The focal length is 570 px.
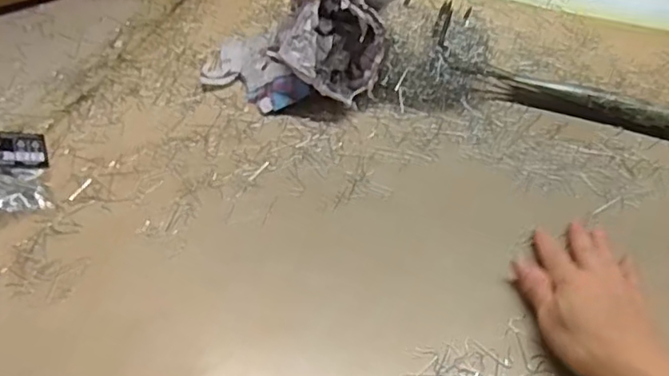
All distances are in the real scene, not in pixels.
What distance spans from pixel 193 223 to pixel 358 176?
0.488ft

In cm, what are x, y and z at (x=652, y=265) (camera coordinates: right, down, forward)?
(25.3, 6.2, 43.9)

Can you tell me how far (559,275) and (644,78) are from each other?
34.5 centimetres

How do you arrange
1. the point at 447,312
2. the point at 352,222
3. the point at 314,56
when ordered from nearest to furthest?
1. the point at 447,312
2. the point at 352,222
3. the point at 314,56

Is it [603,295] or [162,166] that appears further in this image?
[162,166]

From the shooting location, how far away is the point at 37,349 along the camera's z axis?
394mm

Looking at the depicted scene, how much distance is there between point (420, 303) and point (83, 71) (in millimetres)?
438

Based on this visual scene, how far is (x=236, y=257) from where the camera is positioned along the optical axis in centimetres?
44.9

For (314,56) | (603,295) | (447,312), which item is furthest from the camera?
(314,56)

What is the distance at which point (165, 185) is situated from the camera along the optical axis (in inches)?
19.75

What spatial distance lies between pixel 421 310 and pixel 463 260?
0.194 feet

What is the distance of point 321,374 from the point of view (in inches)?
14.95

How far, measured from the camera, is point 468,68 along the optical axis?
0.567 metres

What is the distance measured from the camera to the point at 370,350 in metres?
0.392

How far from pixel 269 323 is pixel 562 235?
249 mm

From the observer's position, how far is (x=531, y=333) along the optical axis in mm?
401

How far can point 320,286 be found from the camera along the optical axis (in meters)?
0.433

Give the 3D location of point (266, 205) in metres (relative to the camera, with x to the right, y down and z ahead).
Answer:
(-0.057, 0.015, 0.488)

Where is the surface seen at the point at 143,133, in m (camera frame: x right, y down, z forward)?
(-0.180, -0.051, 0.548)

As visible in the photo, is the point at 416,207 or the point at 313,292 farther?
the point at 416,207

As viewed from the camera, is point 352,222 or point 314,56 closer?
point 352,222

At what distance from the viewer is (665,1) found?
743 millimetres

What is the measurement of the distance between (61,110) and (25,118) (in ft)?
0.108
